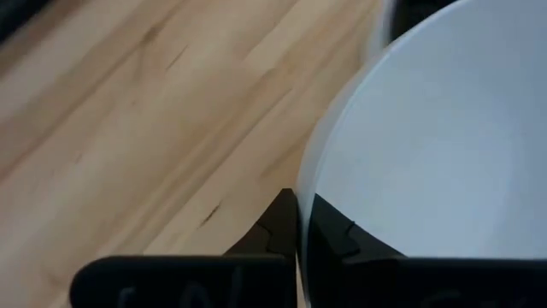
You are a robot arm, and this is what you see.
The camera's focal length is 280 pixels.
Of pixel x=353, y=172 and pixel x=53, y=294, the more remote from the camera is pixel x=53, y=294.
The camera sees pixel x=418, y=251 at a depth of 128 mm.
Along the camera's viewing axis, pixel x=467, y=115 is 121 mm out.
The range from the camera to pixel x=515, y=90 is 122 mm.
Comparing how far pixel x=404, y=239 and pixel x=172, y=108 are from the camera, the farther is pixel x=172, y=108.
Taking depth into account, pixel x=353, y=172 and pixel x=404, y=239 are 45 mm apart.
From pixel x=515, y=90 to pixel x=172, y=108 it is 221 mm.
